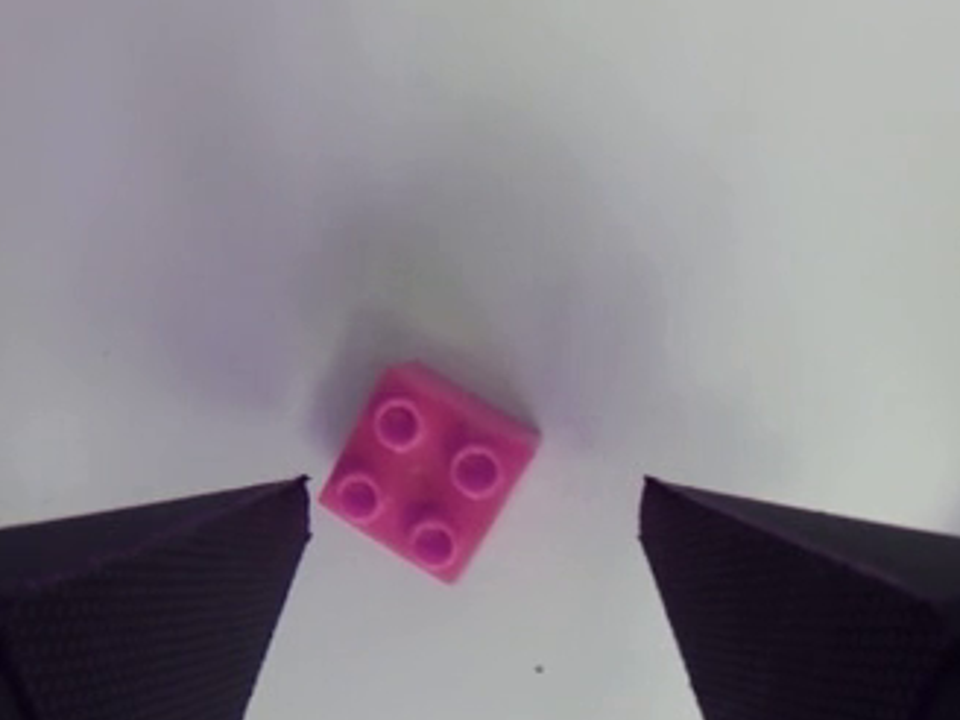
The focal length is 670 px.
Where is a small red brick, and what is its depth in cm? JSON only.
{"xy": [431, 469], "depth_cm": 12.1}
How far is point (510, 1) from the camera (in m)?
0.137
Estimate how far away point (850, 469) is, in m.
0.125
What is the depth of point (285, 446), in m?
0.143
